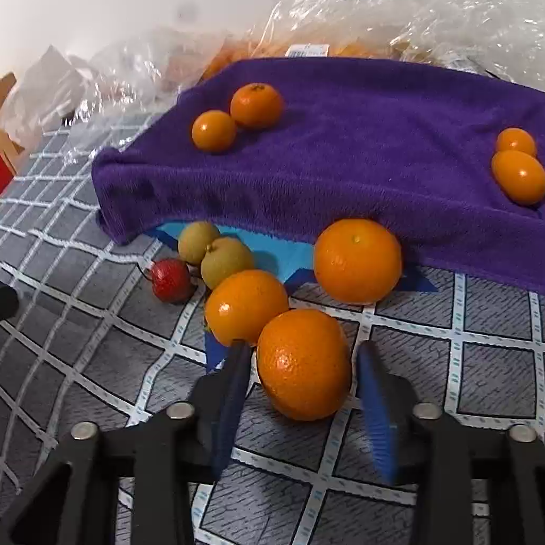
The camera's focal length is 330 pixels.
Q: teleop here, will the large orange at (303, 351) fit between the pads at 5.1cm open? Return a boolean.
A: True
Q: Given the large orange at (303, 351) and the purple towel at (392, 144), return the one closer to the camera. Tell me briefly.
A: the large orange
